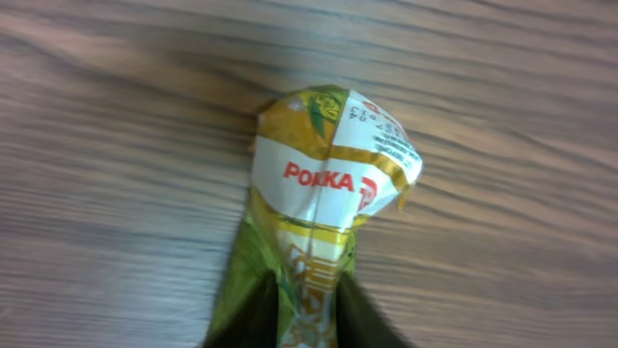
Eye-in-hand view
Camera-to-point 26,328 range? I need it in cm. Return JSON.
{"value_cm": 13.4}
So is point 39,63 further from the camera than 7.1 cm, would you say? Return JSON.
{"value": true}
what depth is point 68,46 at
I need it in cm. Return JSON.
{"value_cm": 10.9}
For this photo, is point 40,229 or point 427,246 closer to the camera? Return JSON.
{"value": "point 40,229"}
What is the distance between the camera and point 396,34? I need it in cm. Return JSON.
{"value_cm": 12.4}
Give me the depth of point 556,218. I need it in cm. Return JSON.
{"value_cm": 16.0}
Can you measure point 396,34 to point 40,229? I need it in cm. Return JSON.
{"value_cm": 16.2}
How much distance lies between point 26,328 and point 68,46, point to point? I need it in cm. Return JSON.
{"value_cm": 12.0}
